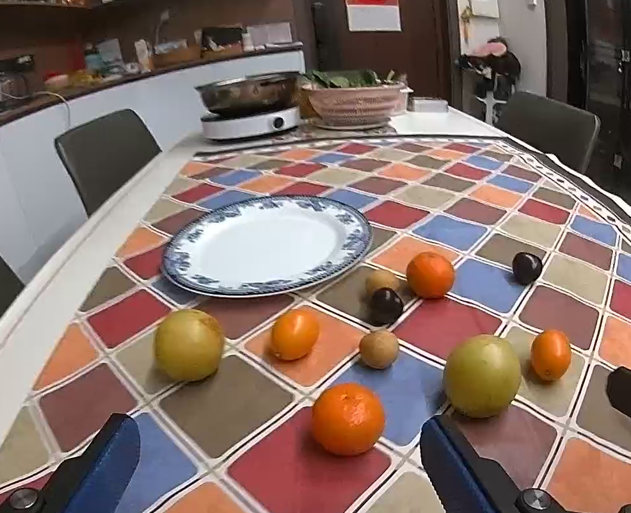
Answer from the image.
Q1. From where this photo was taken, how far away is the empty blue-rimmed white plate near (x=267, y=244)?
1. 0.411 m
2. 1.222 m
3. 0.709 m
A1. 1

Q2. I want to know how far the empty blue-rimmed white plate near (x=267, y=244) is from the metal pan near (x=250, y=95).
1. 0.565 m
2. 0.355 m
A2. 1

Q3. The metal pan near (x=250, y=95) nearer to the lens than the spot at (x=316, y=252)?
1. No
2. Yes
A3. 1

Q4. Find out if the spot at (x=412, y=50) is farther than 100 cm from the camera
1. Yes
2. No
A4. 1

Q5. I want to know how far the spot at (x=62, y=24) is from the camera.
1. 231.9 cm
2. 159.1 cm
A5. 2

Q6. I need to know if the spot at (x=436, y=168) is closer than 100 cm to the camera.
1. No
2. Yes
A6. 2

